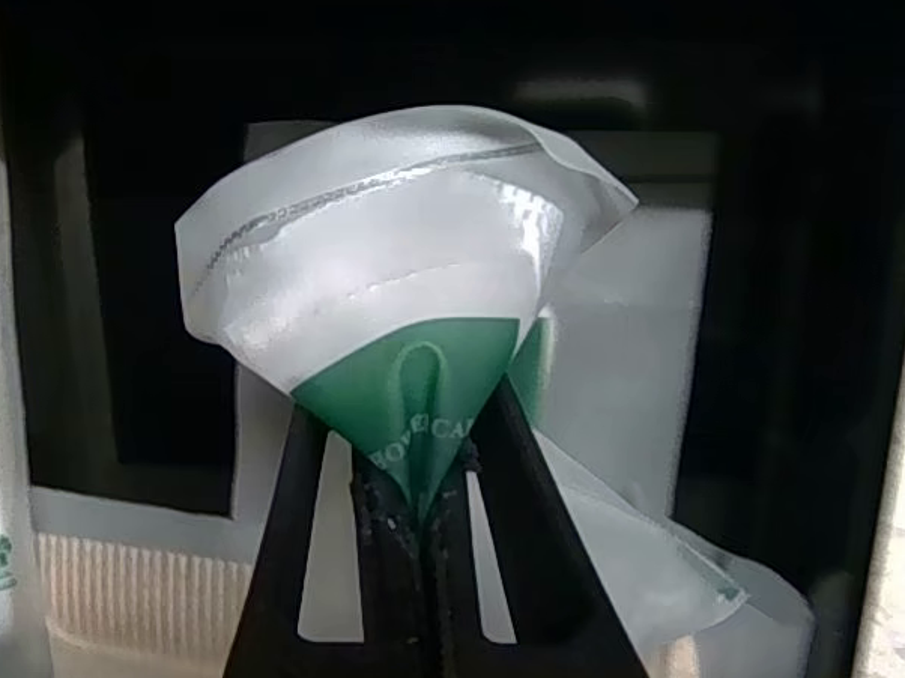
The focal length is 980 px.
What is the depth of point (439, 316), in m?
0.113
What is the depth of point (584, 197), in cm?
12.1
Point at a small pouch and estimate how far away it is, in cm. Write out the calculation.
Position in the image: (391, 274)
Edge pixels: (290, 396), (515, 117)
Apparent size = sqrt((515 - 290)**2 + (396 - 117)**2) = 358 px
Real size ~ 4.3 cm
Depth = focal length * real size / apparent size = 980 * 4.3 / 358 = 11.8 cm
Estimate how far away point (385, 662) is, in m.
0.082
